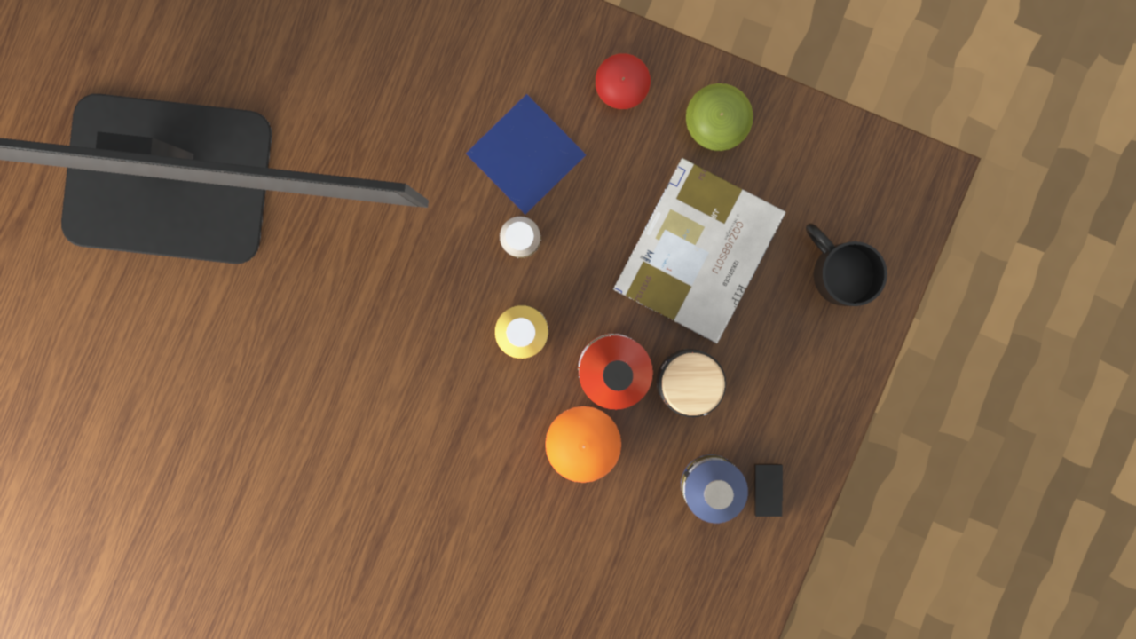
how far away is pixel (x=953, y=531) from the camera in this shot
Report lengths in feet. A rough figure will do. about 11 feet
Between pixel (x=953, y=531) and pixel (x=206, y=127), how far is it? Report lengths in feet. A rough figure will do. about 4 feet
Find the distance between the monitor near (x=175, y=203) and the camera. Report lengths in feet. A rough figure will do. about 9 feet
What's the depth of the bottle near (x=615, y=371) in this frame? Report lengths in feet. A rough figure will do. about 8 feet
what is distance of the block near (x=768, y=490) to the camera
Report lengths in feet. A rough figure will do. about 9 feet
